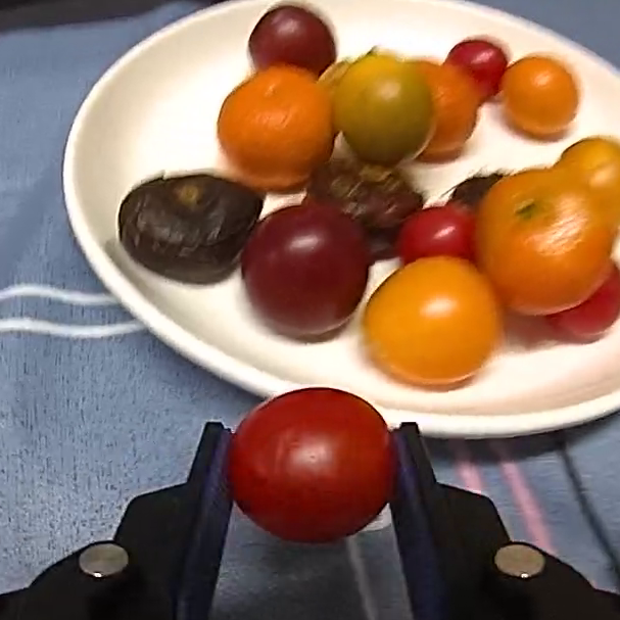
**For someone looking through this camera's viewfinder, is the white plate located at (x=135, y=126) on their left or right?**
Left.

**Suppose the white plate located at (x=135, y=126) moved straight down the image without any sideways drift. Would it end up in the right half of the frame?**
No.

